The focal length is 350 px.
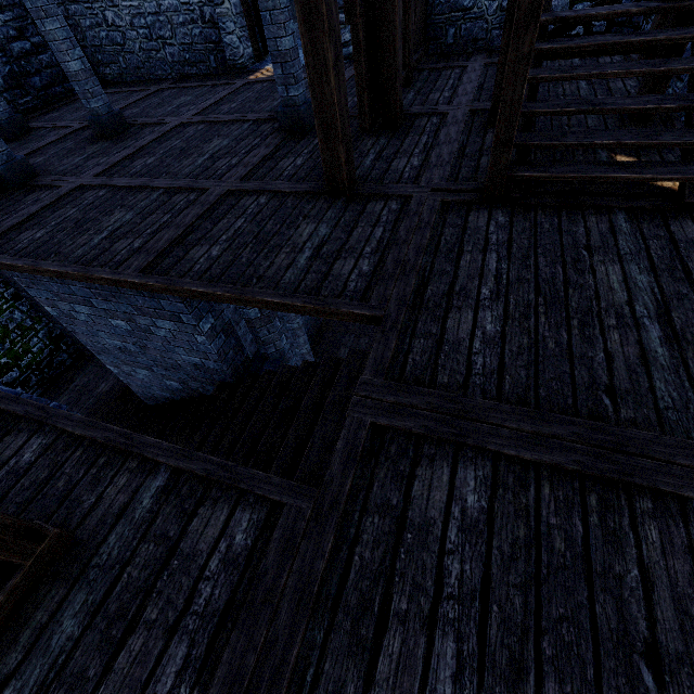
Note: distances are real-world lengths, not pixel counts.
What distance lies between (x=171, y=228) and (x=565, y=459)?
15.8 ft

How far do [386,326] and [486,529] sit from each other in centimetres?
158

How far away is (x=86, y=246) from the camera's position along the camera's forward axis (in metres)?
4.50

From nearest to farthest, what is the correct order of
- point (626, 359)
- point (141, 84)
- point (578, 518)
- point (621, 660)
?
point (621, 660) < point (578, 518) < point (626, 359) < point (141, 84)

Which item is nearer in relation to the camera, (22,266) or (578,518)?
(578,518)

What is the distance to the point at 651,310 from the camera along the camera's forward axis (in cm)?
267

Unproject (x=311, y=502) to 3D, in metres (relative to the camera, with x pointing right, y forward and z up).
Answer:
(-0.21, 2.03, -0.91)

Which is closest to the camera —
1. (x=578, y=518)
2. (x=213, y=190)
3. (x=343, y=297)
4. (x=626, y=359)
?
(x=578, y=518)

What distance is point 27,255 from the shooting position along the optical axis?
4543 millimetres

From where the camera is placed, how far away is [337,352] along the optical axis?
15875mm

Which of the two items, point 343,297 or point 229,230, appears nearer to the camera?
point 343,297

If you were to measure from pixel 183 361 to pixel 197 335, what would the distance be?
99cm

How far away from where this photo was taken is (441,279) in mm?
3209

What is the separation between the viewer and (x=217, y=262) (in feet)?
12.7

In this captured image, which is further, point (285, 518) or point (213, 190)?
point (213, 190)

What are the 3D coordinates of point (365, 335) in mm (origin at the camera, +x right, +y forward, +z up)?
(894, 16344, 536)

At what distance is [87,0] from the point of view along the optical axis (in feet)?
34.1

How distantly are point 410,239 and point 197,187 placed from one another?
354 cm

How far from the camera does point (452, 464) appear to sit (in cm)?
211

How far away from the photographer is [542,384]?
2.37m

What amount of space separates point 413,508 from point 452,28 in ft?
35.7

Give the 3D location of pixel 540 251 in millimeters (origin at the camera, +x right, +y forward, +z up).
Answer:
(1837, 3293, 911)

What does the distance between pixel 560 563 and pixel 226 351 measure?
4.30 meters
